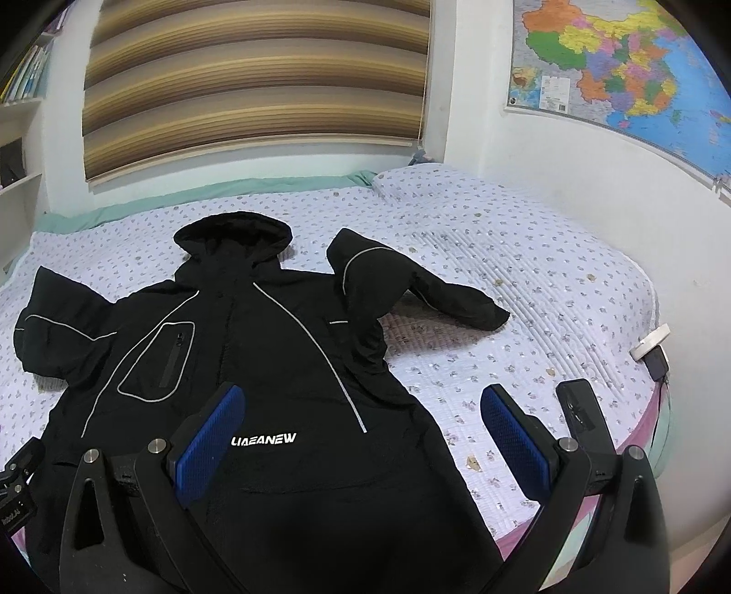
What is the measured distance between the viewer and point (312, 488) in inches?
8.46

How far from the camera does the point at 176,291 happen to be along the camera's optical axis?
1.415 feet

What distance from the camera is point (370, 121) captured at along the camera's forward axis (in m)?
0.968

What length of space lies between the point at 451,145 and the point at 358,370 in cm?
99.7

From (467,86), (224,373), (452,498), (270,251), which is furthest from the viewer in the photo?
(467,86)

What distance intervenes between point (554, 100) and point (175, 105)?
1363 mm

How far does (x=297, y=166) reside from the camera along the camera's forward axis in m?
1.016

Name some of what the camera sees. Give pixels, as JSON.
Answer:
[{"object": "wall map", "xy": [617, 69]}, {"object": "dark phone", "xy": [580, 411]}]

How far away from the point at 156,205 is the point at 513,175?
1390 millimetres

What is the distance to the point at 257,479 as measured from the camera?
21.3 centimetres

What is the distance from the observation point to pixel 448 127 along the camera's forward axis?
89.9 centimetres

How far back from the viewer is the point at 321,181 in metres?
1.016

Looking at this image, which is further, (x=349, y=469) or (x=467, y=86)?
(x=467, y=86)

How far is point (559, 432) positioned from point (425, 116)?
121.7 centimetres

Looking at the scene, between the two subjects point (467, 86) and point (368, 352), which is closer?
point (368, 352)

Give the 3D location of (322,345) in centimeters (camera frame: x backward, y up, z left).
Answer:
(-36.3, -4.9, 5.7)

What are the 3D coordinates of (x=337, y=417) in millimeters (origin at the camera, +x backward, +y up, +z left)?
(-281, -115, 31)

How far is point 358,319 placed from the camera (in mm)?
365
